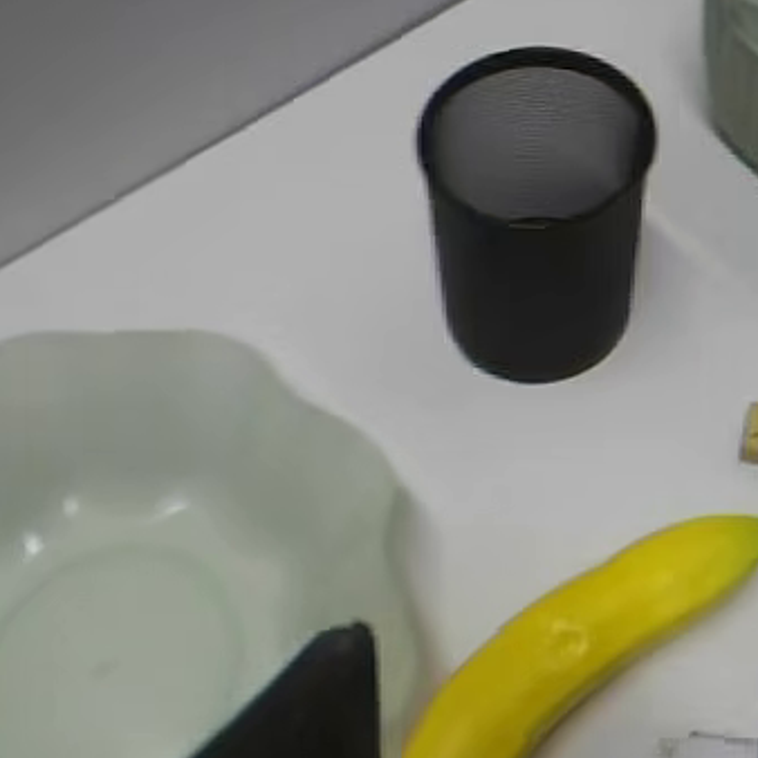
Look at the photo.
(1) Facing the same way as the lens, would the banana be off to your left or right?
Solution: Right
(2) Which half of the photo, left or right, would you crop off to get rid of the banana?
Solution: Right
